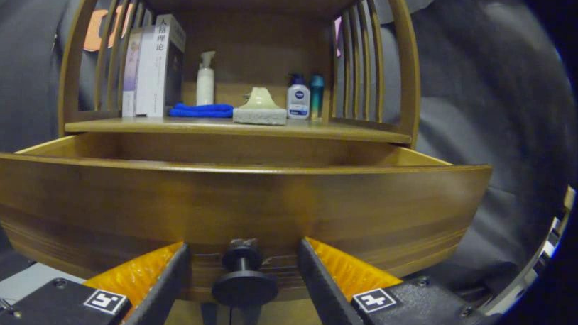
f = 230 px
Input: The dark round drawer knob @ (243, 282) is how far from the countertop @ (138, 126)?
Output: About 10.2 inches
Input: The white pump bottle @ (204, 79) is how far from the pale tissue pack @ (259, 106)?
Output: About 12.9 inches
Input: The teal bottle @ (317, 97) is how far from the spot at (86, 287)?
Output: About 26.5 inches
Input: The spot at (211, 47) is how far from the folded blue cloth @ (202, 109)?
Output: About 10.5 inches
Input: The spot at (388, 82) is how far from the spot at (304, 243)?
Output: About 41.2 inches
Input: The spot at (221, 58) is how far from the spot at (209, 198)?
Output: About 23.1 inches
